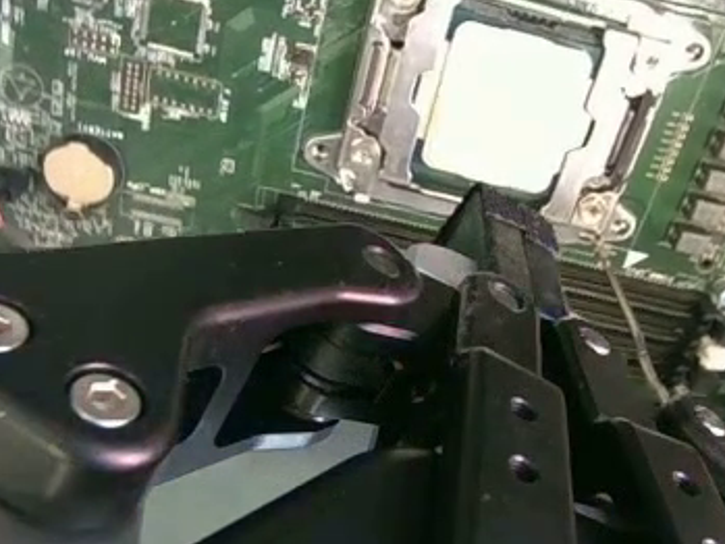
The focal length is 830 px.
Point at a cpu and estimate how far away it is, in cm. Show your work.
Pixel: (509, 106)
Endpoints: (436, 87), (587, 133)
Span in the image = √((587 - 436)² + (133 - 87)²) = 158 px
Physical span ≈ 4.5 cm
Depth = focal length · physical span / span in the image = 830 · 4.5 / 158 = 23.6 cm
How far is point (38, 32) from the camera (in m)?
0.226
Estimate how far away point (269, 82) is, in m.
0.234
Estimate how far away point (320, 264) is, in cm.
10.7
